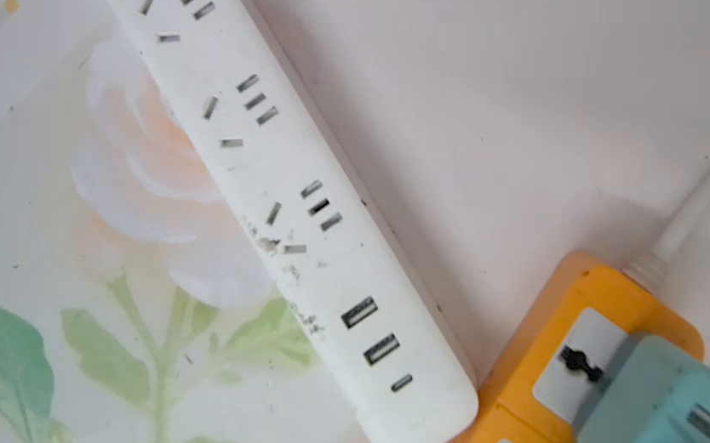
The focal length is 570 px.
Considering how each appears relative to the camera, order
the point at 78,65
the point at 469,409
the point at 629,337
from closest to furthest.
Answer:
1. the point at 629,337
2. the point at 469,409
3. the point at 78,65

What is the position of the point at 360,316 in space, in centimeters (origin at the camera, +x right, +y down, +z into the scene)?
(0.4, 3.1, 20.6)

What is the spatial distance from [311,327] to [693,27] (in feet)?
0.58

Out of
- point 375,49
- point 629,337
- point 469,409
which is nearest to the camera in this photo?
point 629,337

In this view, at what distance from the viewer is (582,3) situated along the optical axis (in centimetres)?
20.5

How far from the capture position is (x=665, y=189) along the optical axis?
0.667 ft

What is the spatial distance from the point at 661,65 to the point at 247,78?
0.505ft

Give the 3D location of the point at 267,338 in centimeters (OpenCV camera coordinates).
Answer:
(-3.2, 4.2, 23.8)

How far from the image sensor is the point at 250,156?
207 mm

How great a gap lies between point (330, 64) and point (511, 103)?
0.07m

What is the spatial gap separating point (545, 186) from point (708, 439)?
10.1 cm

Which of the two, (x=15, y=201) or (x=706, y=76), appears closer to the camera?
(x=706, y=76)

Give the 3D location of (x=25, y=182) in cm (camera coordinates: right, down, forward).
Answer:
(-13.1, -1.6, 25.4)

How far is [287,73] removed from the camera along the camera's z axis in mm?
211

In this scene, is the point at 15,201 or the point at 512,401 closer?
the point at 512,401

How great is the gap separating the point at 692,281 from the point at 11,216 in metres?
0.27

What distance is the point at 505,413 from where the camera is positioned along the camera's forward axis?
7.49 inches

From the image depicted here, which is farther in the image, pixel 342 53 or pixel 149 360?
pixel 149 360

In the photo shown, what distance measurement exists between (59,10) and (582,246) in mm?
227

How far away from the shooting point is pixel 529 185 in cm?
21.3

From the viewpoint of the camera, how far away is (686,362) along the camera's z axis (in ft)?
0.46

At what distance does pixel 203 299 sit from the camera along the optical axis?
242 mm

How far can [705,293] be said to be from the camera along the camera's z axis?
0.20 metres
